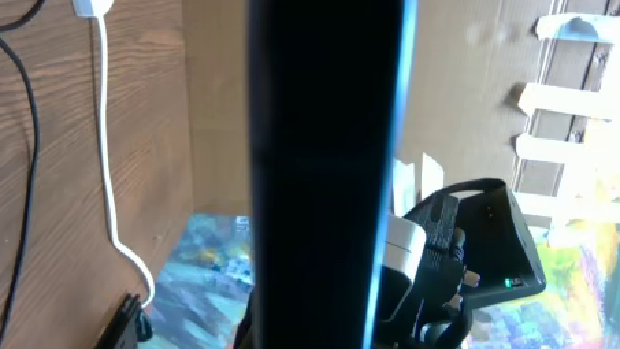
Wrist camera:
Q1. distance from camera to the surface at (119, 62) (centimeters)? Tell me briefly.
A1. Maybe 60.6cm.

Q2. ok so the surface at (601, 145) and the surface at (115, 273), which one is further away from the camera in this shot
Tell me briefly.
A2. The surface at (601, 145) is more distant.

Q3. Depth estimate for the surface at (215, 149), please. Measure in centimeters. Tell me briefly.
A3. 100.3cm.

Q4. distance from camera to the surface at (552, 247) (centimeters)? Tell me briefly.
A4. The depth is 110.4cm.

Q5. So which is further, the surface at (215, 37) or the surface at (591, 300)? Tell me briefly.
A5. The surface at (591, 300) is the more distant one.

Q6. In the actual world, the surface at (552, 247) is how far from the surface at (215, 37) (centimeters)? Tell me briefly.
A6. 92.6cm or so.

